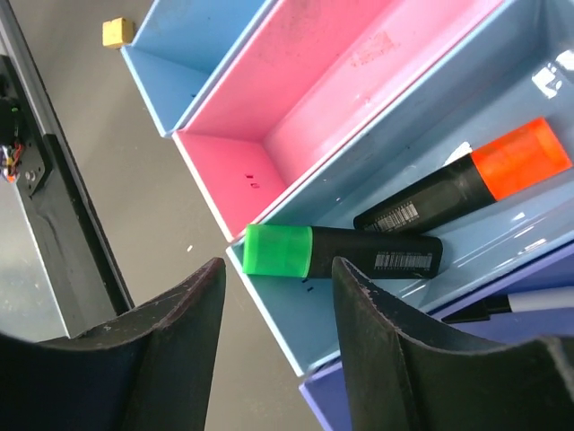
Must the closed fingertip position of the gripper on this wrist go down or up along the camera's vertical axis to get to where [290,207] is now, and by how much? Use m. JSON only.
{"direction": "up", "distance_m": 0.025}

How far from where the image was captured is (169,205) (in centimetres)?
32.9

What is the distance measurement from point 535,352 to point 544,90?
0.174 m

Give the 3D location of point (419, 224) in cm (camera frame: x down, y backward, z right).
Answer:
(0.3, -18.8, 7.1)

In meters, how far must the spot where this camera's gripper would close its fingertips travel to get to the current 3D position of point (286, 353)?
0.051

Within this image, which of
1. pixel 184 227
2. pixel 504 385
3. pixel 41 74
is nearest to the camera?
pixel 504 385

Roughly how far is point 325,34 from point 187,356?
6.94 inches

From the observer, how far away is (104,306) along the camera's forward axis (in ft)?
1.348

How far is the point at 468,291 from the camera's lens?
0.414 feet

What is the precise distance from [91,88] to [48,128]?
122 millimetres

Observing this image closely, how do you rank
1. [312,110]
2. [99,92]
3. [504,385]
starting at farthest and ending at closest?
[99,92] → [312,110] → [504,385]

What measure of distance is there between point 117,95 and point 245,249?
0.280 m

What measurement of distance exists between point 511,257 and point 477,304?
0.029 m

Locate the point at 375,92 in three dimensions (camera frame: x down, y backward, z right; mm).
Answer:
(-74, -207, 52)

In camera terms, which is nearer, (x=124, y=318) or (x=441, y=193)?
(x=124, y=318)

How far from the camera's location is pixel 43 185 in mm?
467

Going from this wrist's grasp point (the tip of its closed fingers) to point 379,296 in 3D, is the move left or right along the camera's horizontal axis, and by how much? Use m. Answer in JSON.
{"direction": "right", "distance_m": 0.030}

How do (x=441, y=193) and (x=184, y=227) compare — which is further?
(x=184, y=227)

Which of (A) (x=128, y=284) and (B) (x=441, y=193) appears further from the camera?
(A) (x=128, y=284)

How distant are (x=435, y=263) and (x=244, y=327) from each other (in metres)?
0.169

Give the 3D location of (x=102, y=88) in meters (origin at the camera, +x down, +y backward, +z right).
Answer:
(-0.139, -0.373, -0.197)

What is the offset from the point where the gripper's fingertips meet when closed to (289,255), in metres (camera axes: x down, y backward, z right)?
(-0.002, -0.023, 0.005)

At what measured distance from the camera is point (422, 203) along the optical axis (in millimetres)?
184

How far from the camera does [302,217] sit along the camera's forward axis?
204mm

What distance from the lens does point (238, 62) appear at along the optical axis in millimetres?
176

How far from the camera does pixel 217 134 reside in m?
0.220

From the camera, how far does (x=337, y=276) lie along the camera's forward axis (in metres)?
0.134
